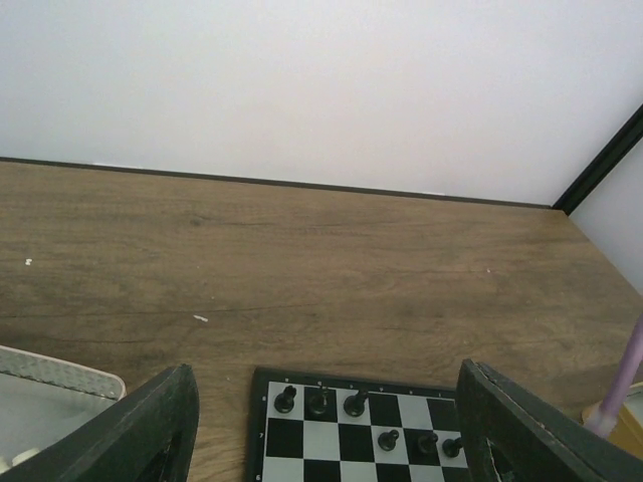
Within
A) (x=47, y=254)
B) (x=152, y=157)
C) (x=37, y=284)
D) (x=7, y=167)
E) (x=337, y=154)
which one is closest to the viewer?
(x=37, y=284)

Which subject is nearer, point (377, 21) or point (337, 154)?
point (377, 21)

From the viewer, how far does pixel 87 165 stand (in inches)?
21.46

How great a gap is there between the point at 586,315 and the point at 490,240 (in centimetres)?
17.9

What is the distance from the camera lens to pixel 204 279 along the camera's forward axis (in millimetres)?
443

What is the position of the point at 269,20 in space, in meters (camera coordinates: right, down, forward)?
(-0.067, -0.270, 0.470)

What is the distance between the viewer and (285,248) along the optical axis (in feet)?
1.687

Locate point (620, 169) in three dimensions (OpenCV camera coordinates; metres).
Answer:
(0.583, -0.149, 0.769)

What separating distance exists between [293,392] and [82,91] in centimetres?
43.7

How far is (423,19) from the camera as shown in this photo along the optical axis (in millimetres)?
513

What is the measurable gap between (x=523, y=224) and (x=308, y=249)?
0.450m

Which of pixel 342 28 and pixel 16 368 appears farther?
pixel 342 28

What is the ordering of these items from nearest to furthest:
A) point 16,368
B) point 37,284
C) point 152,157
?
point 16,368, point 37,284, point 152,157

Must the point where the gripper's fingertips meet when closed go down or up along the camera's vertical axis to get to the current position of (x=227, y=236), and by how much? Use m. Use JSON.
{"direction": "up", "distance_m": 0.045}

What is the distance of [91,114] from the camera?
19.71 inches

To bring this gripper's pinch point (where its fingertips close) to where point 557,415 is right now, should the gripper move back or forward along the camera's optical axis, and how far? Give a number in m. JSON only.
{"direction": "back", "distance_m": 0.030}

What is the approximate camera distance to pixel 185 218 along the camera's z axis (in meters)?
0.502

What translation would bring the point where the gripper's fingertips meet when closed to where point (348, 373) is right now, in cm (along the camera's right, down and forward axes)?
(2.3, 9.9, 31.5)

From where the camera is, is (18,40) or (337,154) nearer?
(18,40)

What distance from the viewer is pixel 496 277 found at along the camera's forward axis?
1.954 feet

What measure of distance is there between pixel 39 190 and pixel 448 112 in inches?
22.95

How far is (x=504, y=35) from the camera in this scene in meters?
0.556

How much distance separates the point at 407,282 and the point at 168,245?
308 mm

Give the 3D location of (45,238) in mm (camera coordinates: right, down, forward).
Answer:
(-303, -6, 422)

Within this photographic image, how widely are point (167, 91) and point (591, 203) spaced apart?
83.4 centimetres

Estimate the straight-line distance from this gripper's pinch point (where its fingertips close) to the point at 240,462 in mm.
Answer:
278

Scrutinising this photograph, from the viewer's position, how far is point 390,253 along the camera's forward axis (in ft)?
1.857
